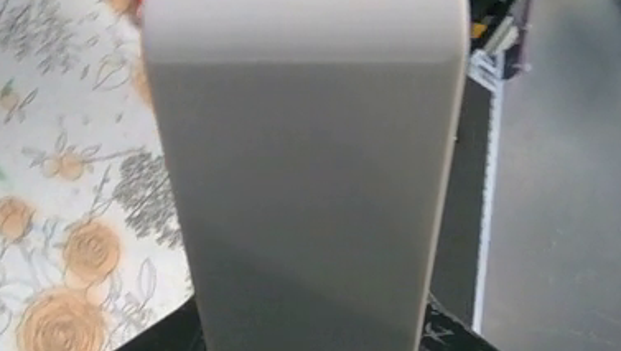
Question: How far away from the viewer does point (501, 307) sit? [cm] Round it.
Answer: 51 cm

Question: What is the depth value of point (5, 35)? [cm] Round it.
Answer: 35 cm

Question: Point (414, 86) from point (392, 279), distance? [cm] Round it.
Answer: 2 cm

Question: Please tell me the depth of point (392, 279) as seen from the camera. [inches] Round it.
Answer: 3 in

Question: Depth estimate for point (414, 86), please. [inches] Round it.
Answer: 2 in

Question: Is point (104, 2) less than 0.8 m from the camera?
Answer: yes

